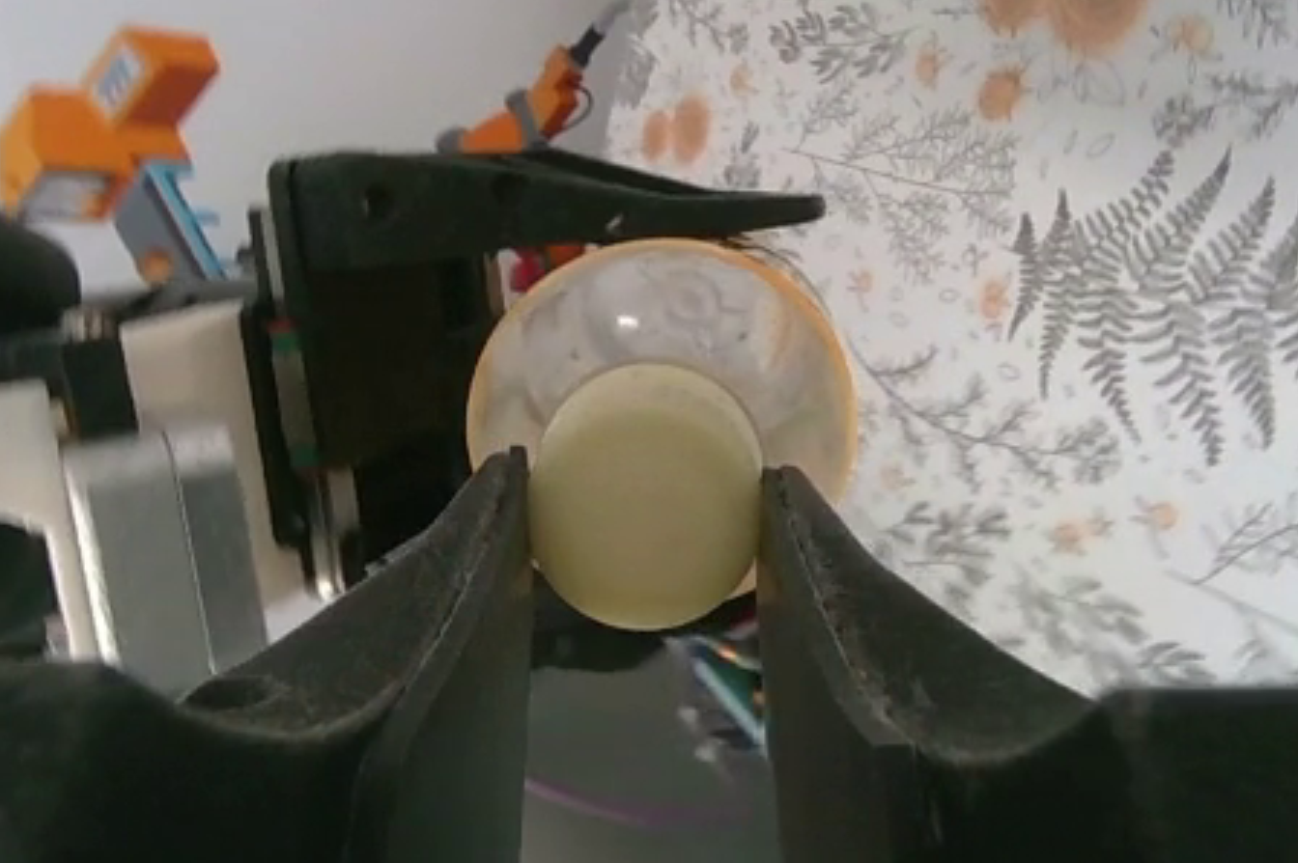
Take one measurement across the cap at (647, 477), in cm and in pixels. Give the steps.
True size ≈ 3.2 cm
Edge pixels: (647, 363), (647, 629)
Size in pixels = 629 - 363 = 266 px
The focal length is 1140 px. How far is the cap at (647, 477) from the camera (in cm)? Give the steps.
Depth = focal length * true size / size in pixels = 1140 * 3.2 / 266 = 13.7 cm
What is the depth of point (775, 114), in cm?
58.1
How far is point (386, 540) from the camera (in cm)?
24.6
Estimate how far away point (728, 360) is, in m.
0.160
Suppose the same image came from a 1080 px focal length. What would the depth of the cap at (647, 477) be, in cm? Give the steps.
Depth = focal length * true size / size in pixels = 1080 * 3.2 / 266 = 13.0 cm
